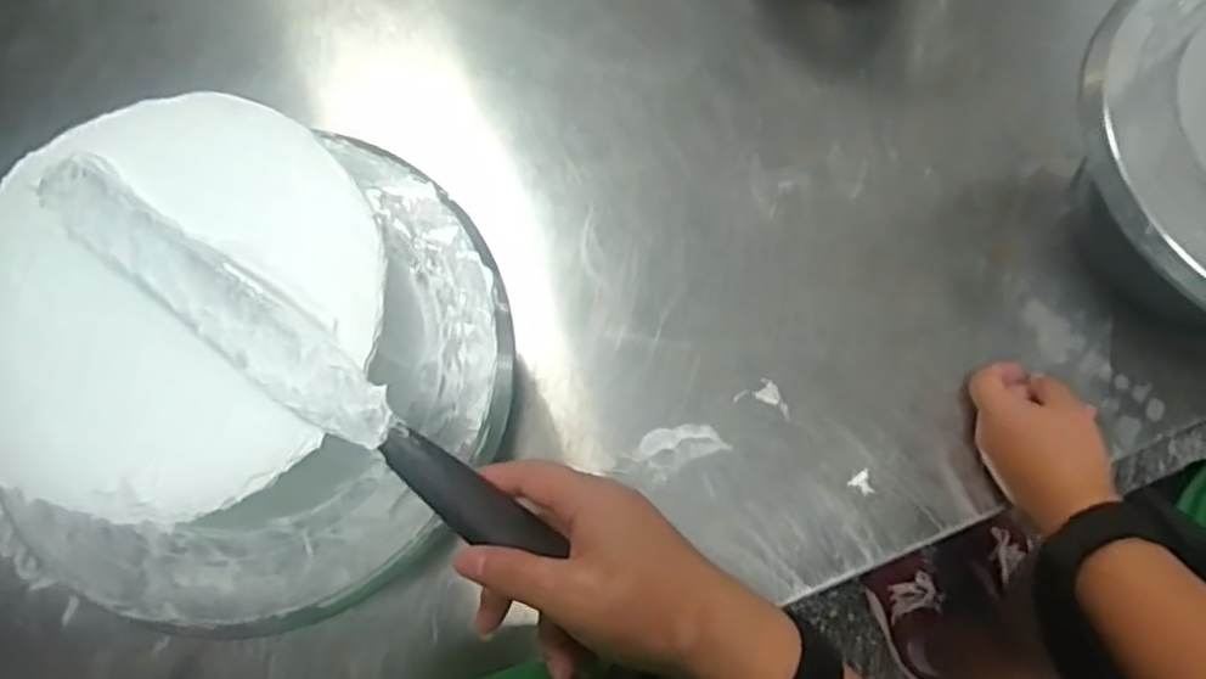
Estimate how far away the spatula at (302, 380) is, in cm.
36.3
